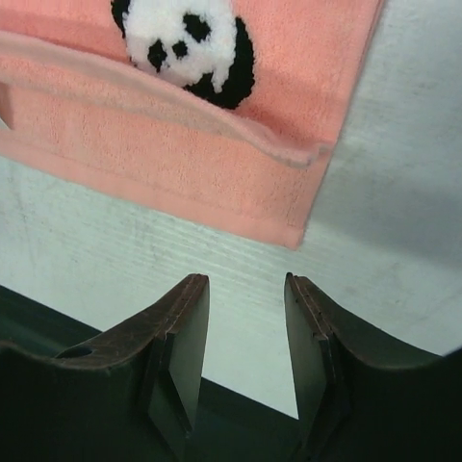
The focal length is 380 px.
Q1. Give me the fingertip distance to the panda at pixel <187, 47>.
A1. 10.4 centimeters

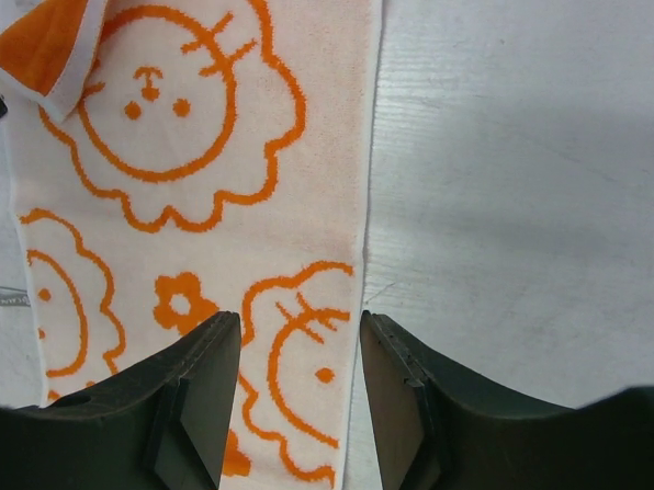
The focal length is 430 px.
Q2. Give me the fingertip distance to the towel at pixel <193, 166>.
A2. 14.1 centimeters

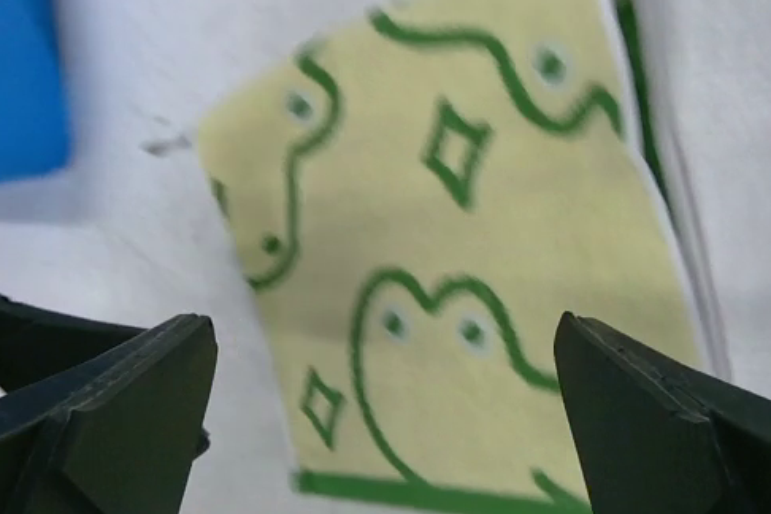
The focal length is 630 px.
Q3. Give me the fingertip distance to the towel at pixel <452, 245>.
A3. 15.3 centimeters

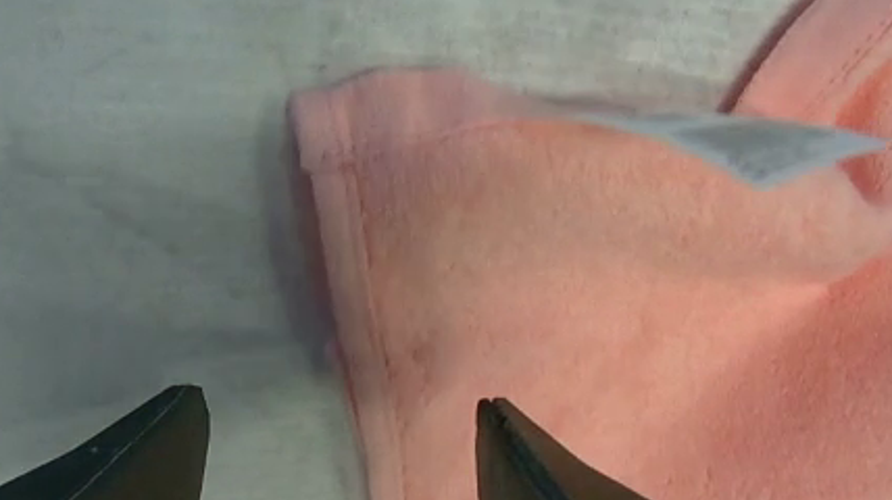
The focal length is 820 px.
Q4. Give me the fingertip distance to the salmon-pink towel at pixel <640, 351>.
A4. 8.1 centimeters

